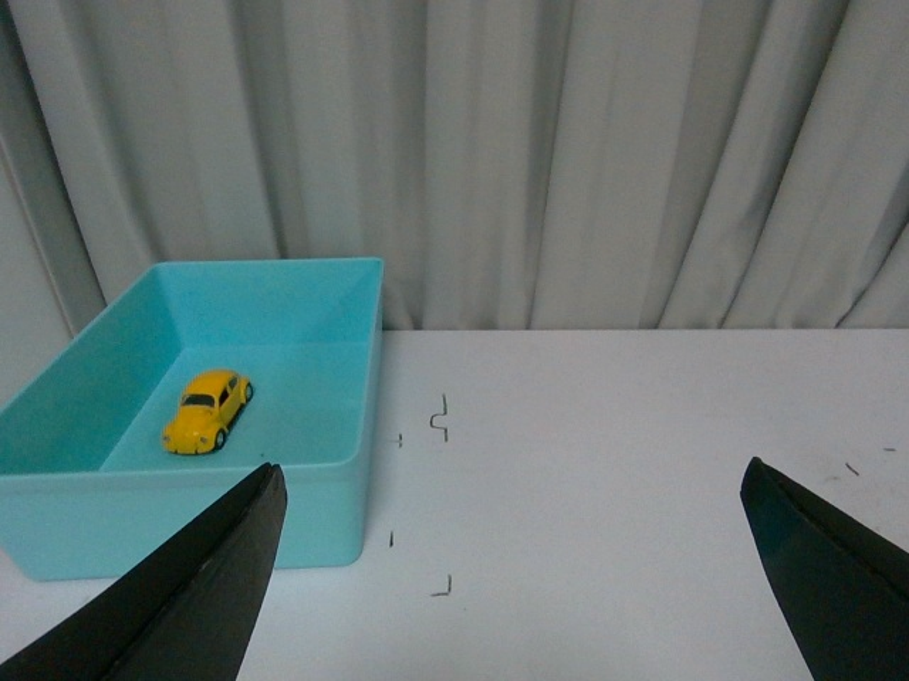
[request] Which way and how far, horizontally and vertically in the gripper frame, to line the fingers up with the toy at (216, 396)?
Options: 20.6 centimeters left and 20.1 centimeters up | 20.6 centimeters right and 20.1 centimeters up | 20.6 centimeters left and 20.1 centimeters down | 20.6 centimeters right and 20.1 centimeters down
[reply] 20.6 centimeters left and 20.1 centimeters down
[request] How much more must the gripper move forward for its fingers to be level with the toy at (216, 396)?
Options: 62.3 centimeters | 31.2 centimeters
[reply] 31.2 centimeters
